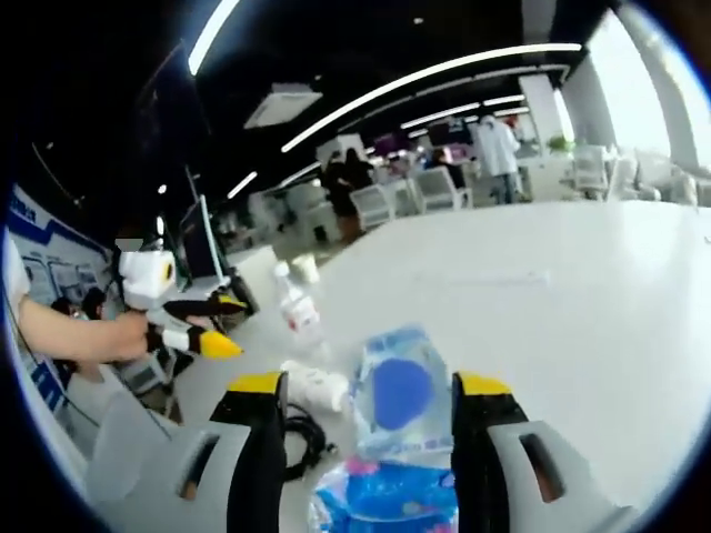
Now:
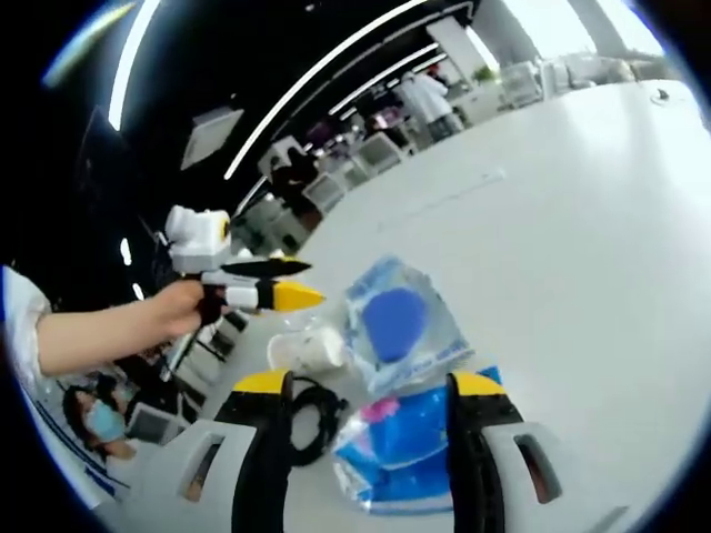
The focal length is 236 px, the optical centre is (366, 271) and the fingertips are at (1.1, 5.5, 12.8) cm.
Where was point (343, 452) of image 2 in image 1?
[320, 492]
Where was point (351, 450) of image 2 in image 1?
[326, 493]
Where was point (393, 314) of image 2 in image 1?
[402, 385]
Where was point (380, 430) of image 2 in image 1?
[357, 483]
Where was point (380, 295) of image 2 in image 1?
[395, 360]
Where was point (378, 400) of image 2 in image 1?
[364, 459]
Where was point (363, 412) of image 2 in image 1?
[348, 464]
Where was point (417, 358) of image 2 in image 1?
[410, 437]
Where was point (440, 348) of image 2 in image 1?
[432, 436]
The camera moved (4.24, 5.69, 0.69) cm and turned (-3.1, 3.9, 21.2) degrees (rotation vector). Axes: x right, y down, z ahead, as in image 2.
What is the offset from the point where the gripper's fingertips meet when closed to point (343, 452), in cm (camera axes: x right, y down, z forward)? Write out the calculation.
Same point in image 1: (320, 492)
Lens distortion: too large to triangulate
Depth by eye: about 14.3 cm
Right of the camera: about -1.8 cm
Down from the camera: about 14.2 cm
Offset = (right, down, depth) - fingertips = (-1.8, 14.2, 14.3) - (1.1, 5.5, 12.8) = (-2.9, 8.7, 1.5) cm
Between the fingers? no
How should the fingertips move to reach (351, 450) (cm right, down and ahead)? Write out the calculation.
Same point in image 1: (326, 493)
Lens distortion: too large to triangulate
Depth by eye: about 14.4 cm
Right of the camera: about -1.2 cm
Down from the camera: about 14.0 cm
Offset = (right, down, depth) - fingertips = (-1.2, 14.0, 14.4) - (1.1, 5.5, 12.8) = (-2.3, 8.5, 1.6) cm
Between the fingers? no
